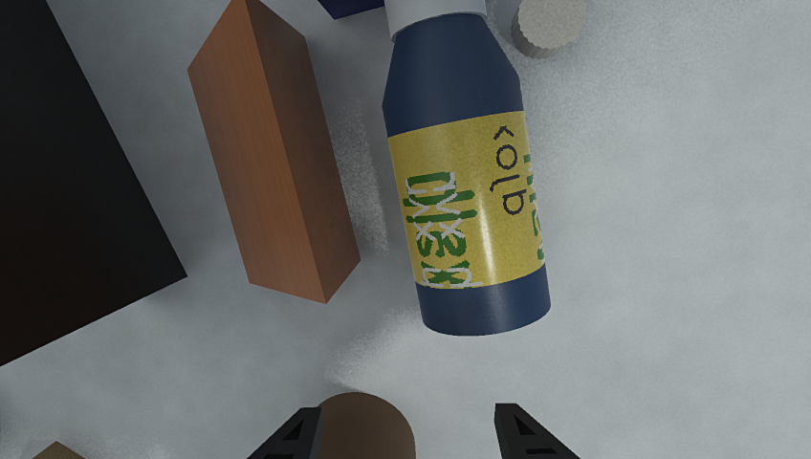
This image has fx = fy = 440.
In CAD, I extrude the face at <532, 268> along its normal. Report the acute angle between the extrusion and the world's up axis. about 45 degrees
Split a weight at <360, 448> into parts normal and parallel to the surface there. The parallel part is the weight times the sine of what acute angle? about 83 degrees
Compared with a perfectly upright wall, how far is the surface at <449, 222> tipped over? about 73 degrees
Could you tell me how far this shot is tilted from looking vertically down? about 11 degrees
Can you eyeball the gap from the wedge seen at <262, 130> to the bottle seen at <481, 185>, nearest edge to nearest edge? about 2.3 centimetres
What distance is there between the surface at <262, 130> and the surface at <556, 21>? about 9.6 centimetres
